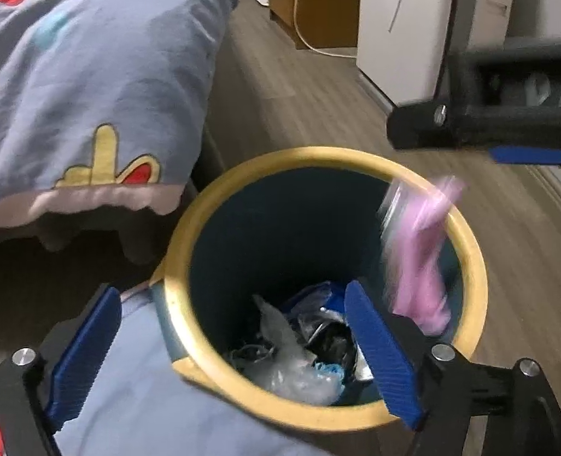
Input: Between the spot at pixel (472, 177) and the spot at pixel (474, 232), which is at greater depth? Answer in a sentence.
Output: I'd go with the spot at pixel (472, 177).
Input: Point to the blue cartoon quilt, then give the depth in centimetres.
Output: (6, 66), 19.2 cm
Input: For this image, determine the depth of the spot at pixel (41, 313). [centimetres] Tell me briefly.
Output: 46.8 cm from the camera.
